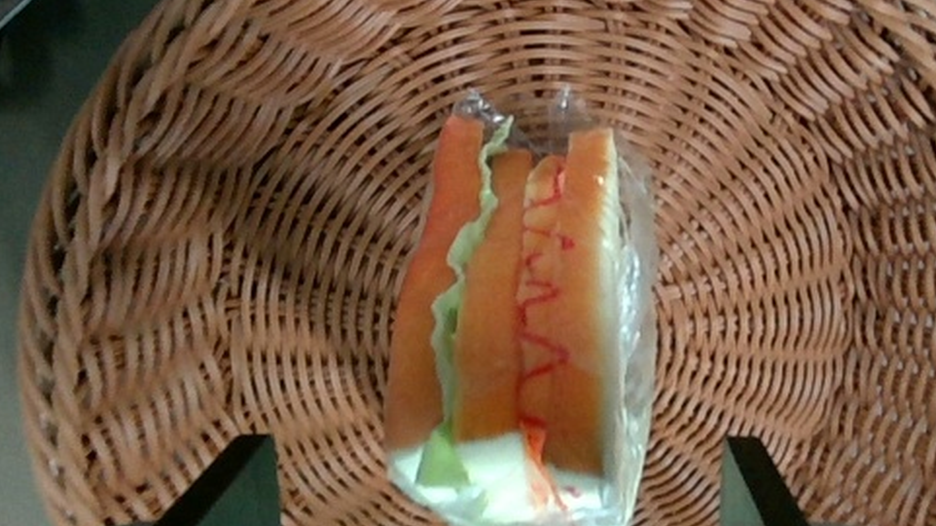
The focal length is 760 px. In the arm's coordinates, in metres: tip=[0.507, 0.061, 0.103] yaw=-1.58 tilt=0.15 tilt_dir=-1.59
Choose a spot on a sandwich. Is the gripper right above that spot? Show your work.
Sandwich: at (516, 316)
Spot straight below the gripper: (505, 450)
Gap right in the image ≈ 0.003 m
Gap up in the image ≈ 0.031 m
Image right, in the arm's axes = (cos(yaw), sin(yaw)) = (cos(-1.58), sin(-1.58)) = (-0.009, -1.000)
Image up, in the arm's axes = (-sin(yaw), cos(yaw)) = (1.000, -0.009)
Move = gap right × image right + gap up × image up = 0.003 × (-0.009, -1.000) + 0.031 × (1.000, -0.009) = (0.031, -0.003) m
Goal = tip + move = (0.507, 0.061) + (0.031, -0.003) = (0.538, 0.058) m
Distance to move = √(0.031² + (-0.003)²) = 0.031 m
Lined up (within 0.02 m)? 0.031 ≥ 0.02, so no
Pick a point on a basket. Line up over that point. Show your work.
Basket: at (849, 119)
Spot straight below the gripper: (505, 450)
Gap right in the image ≈ 0.117 m
Gap up in the image ≈ 0.066 m
Image right, in the arm's axes = (cos(yaw), sin(yaw)) = (cos(-1.58), sin(-1.58)) = (-0.009, -1.000)
Image up, in the arm's axes = (-sin(yaw), cos(yaw)) = (1.000, -0.009)
Move = gap right × image right + gap up × image up = 0.117 × (-0.009, -1.000) + 0.066 × (1.000, -0.009) = (0.065, -0.118) m
Goal = tip + move = (0.507, 0.061) + (0.065, -0.118) = (0.572, -0.057) m
Distance to move = √(0.065² + (-0.118)²) = 0.135 m
Lined up to begin with (within 0.02 m)? 0.135 ≥ 0.02, so no
